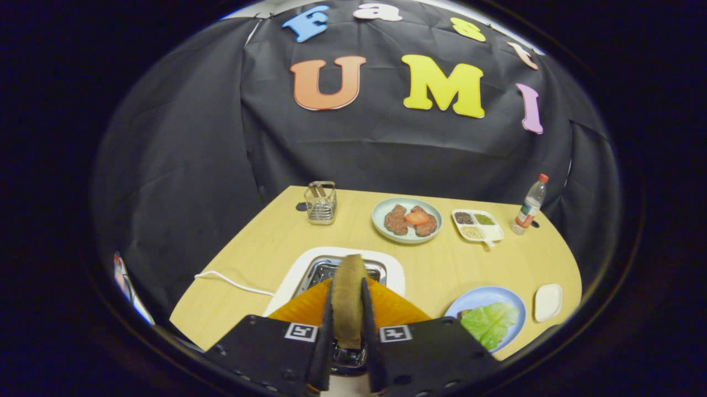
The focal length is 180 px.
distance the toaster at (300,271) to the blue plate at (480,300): 341 mm.
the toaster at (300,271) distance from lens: 164 mm.
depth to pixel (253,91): 513 mm.
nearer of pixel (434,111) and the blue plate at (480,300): The blue plate at (480,300).
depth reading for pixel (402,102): 572 mm.
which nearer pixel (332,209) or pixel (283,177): Pixel (332,209).
